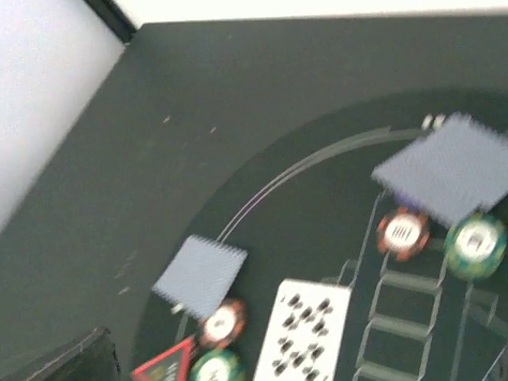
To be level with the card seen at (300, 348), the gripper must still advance 17.7 cm.
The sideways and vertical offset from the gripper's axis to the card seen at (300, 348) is 0.4 cm left and 17.2 cm down.
